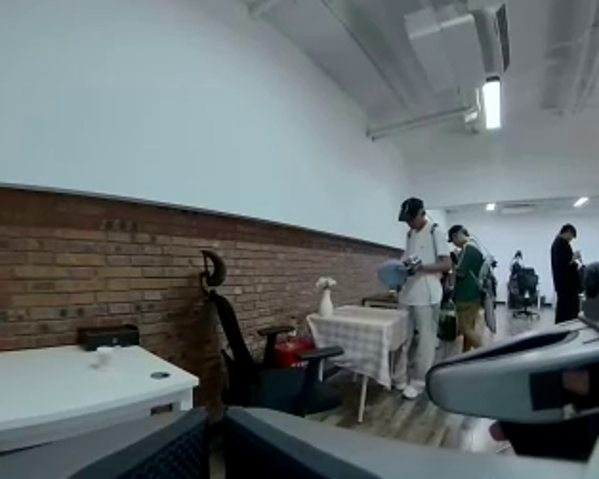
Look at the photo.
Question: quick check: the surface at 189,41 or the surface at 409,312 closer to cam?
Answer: the surface at 189,41

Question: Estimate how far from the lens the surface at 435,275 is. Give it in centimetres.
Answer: 248 cm

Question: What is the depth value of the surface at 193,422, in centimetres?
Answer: 8 cm

